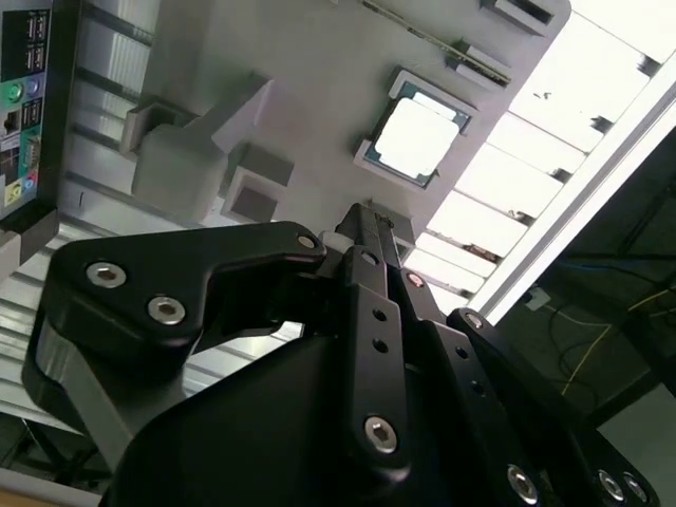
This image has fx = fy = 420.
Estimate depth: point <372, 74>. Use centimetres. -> About 25.9 centimetres.
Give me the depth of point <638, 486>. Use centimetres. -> About 8.0 centimetres.
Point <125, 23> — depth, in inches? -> About 10.0 inches.
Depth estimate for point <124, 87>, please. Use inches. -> About 10.8 inches.
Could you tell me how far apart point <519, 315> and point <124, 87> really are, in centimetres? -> About 140.1 centimetres.
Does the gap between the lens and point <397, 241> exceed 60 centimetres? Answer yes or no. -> No.
